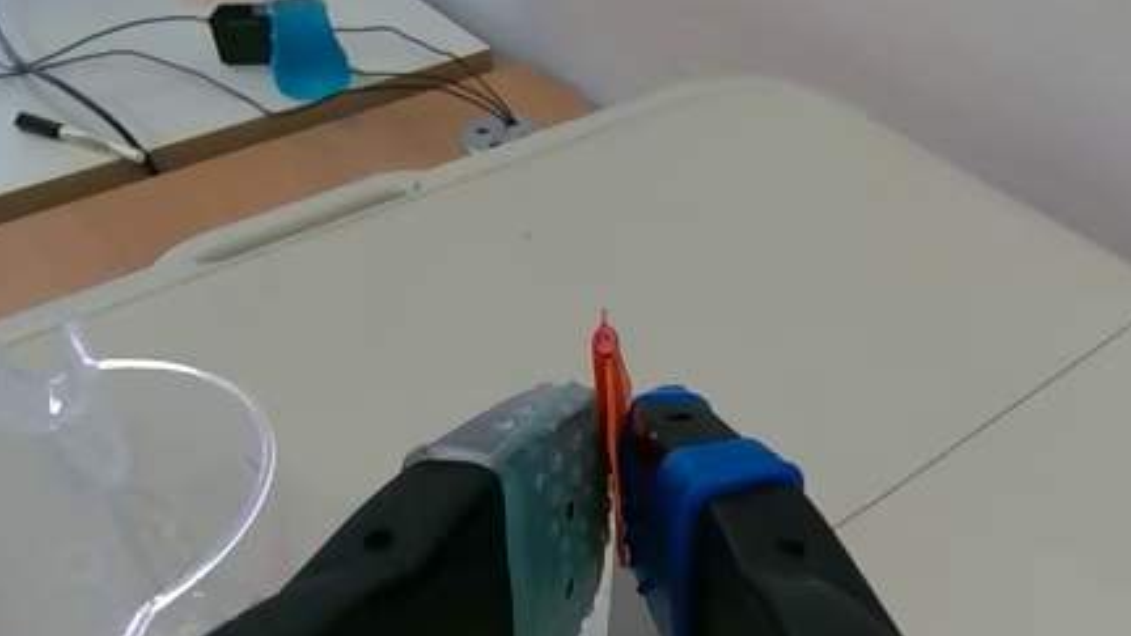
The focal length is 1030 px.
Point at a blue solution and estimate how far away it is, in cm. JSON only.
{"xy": [307, 58], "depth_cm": 92.6}
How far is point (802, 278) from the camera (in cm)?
44.2
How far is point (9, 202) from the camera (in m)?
0.802
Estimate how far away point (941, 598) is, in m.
0.326
